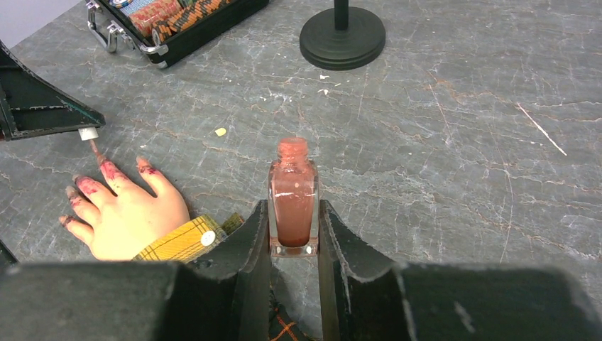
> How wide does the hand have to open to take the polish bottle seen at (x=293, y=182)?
0.019 meters
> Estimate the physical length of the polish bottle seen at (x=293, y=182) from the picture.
0.048 meters
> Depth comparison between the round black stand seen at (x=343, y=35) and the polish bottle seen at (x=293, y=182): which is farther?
the round black stand
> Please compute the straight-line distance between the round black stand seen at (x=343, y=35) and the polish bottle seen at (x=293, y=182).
0.318 meters
